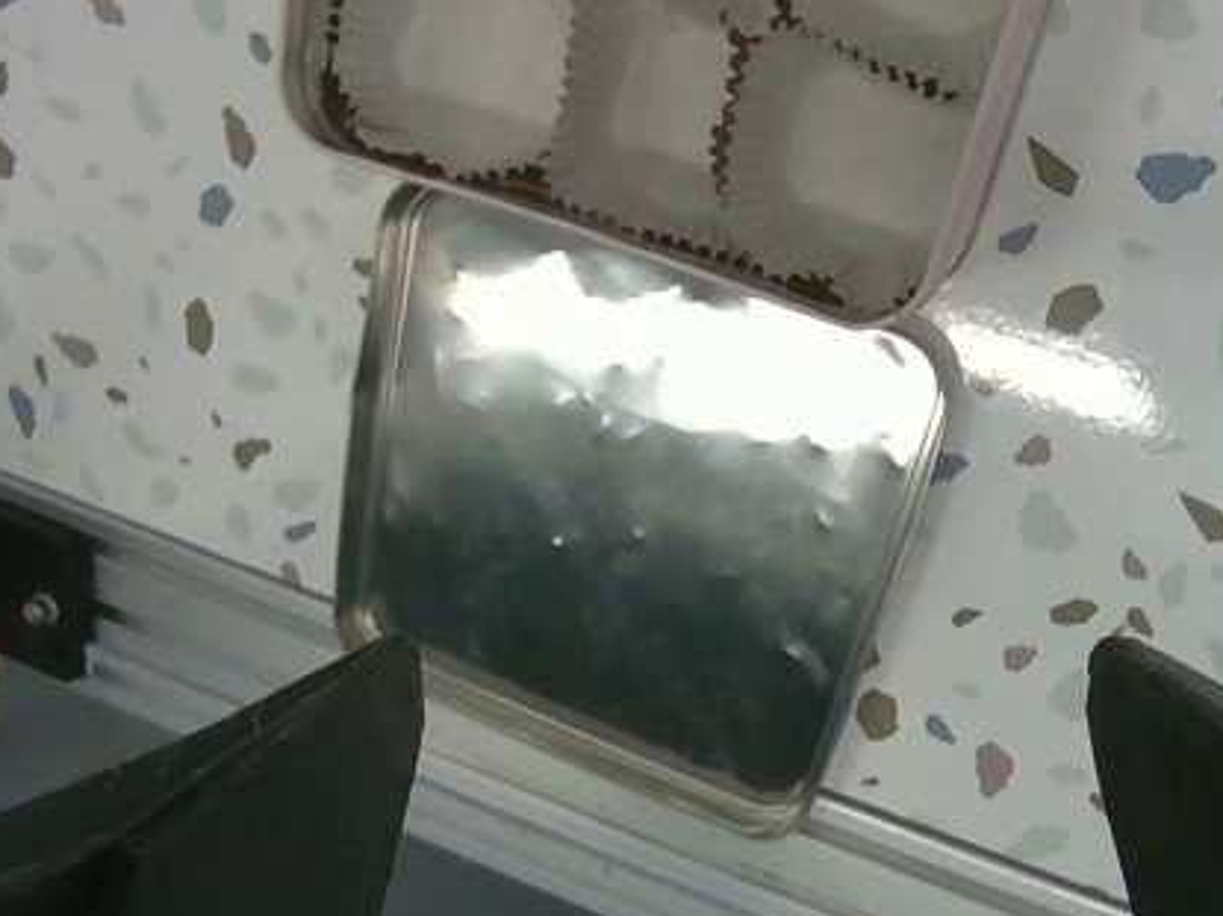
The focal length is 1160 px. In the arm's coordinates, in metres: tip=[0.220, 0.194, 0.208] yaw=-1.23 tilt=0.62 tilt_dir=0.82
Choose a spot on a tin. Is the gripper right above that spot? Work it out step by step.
Tin: at (1000, 75)
Going straight down, the gripper lands at: (982, 371)
Gap right in the picture ≈ 0.007 m
Gap up in the picture ≈ 0.077 m
Picture right, in the arm's axes = (cos(yaw), sin(yaw)) = (cos(-1.23), sin(-1.23)) = (0.334, -0.942)
Picture up, in the arm's axes = (-sin(yaw), cos(yaw)) = (0.942, 0.334)
Move = gap right * picture right + gap up * picture up = 0.007 * (0.334, -0.942) + 0.077 * (0.942, 0.334) = (0.075, 0.019) m
Target = tip + move = (0.220, 0.194) + (0.075, 0.019) = (0.295, 0.213) m
Length of the move = sqrt(0.075^2 + 0.019^2) = 0.077 m
Lined up (within 0.02 m)? 0.077 >= 0.02, so no
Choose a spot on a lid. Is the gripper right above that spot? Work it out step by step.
Lid: at (638, 511)
Going straight down, the gripper lands at: (982, 371)
Gap right in the picture ≈ -0.108 m
Gap up in the picture ≈ -0.052 m
Picture right, in the arm's axes = (cos(yaw), sin(yaw)) = (cos(-1.23), sin(-1.23)) = (0.334, -0.942)
Picture up, in the arm's axes = (-sin(yaw), cos(yaw)) = (0.942, 0.334)
Move = gap right * picture right + gap up * picture up = -0.108 * (0.334, -0.942) + (-0.052) * (0.942, 0.334) = (-0.085, 0.084) m
Target = tip + move = (0.220, 0.194) + (-0.085, 0.084) = (0.135, 0.278) m
Length of the move = sqrt((-0.085)^2 + 0.084^2) = 0.120 m
Lined up (within 0.02 m)? 0.120 >= 0.02, so no
